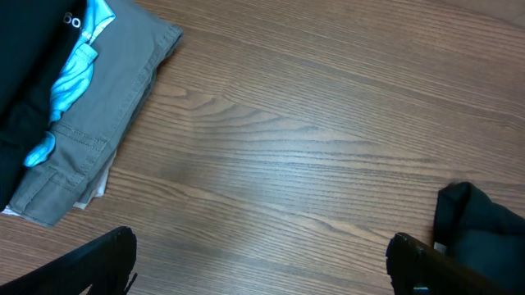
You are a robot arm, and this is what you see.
Q: Is the left half of the image free of the part of the black fabric near (38, 38)?
[1] no
[2] yes
A: [1]
Q: To move the black garment near (478, 229) away from the middle of the image, do I slide it left or right?
[1] left
[2] right
A: [2]
